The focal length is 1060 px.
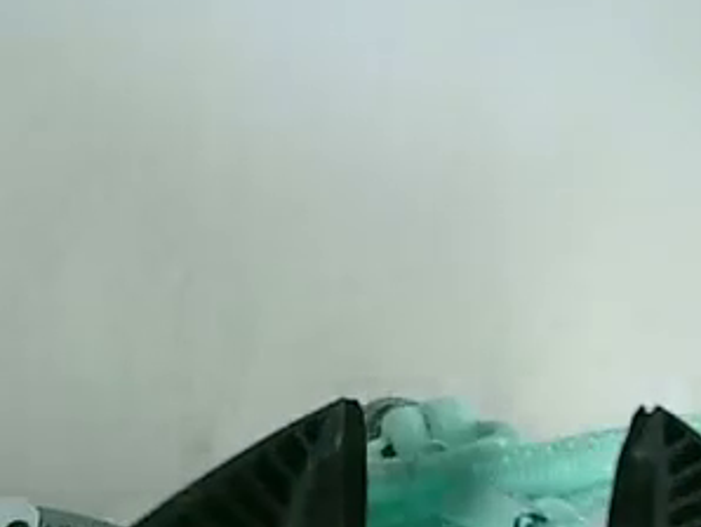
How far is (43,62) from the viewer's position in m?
0.388

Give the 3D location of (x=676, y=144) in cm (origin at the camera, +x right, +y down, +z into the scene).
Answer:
(13.0, -4.7, 41.4)

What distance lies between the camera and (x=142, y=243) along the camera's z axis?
370 mm

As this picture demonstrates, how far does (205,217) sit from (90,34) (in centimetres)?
8.2

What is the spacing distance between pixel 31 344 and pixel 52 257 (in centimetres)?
3.1

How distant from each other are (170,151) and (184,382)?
8.4 centimetres

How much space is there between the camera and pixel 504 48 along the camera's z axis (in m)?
0.418

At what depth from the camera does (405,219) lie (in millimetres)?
387

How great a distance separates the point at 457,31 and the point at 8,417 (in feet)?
0.716

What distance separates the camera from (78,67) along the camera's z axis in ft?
1.276

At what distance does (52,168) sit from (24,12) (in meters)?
0.063

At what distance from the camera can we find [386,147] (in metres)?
0.396

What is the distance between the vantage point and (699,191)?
1.339 feet

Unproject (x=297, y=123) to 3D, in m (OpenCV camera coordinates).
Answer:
(-0.019, -0.052, 0.394)

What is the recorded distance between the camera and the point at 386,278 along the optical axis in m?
0.377

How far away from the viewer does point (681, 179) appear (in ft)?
1.341

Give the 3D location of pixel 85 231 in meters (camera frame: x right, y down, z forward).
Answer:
(-0.089, -0.011, 0.368)

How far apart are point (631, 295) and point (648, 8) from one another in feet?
0.423
